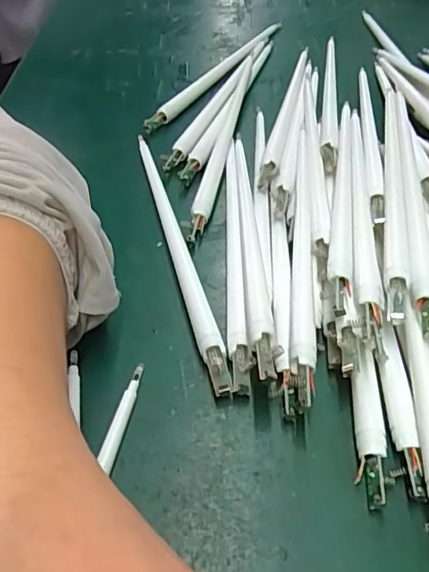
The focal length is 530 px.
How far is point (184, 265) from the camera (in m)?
0.29
